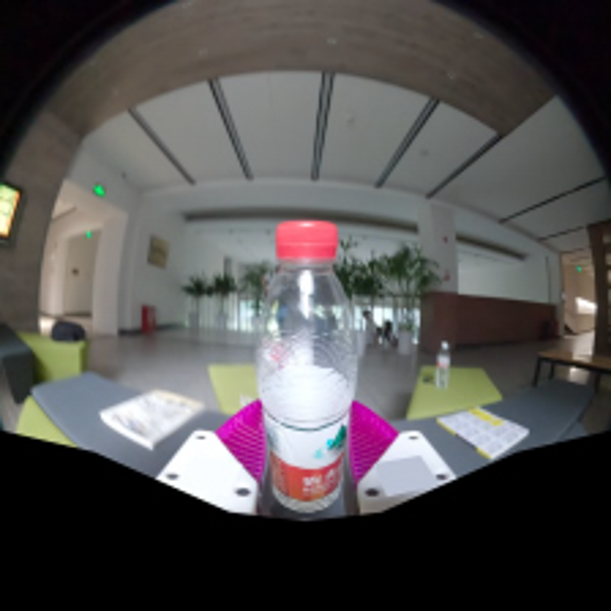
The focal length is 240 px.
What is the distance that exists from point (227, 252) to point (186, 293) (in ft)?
11.203

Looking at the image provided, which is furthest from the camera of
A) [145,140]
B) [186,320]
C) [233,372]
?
[186,320]

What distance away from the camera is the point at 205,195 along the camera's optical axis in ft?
14.878

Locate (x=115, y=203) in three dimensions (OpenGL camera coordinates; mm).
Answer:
(-3656, 1952, -3107)

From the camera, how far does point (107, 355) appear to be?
2.290m

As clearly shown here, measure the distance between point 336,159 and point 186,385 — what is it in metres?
3.740

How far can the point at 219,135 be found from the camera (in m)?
2.578

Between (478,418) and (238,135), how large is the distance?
12.534 feet

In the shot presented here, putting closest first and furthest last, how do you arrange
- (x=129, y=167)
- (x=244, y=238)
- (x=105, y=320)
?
(x=129, y=167) < (x=105, y=320) < (x=244, y=238)

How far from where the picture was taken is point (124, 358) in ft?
7.669

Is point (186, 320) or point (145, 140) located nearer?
point (145, 140)

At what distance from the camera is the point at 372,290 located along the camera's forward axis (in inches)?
163.36

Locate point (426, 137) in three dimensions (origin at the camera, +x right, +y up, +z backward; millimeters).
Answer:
(1653, 2280, -2313)

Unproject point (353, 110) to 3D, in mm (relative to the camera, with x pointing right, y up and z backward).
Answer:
(570, 2339, -2098)

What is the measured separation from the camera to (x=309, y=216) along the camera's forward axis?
5678mm

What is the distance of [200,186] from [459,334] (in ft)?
20.275

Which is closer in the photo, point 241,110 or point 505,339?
point 241,110

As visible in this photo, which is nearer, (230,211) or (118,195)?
(118,195)

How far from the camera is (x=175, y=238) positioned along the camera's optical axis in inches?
217.70

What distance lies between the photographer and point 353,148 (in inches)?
115.77

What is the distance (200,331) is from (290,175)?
4295 mm

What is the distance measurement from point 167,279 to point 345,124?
5345 millimetres

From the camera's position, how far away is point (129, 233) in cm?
376.6
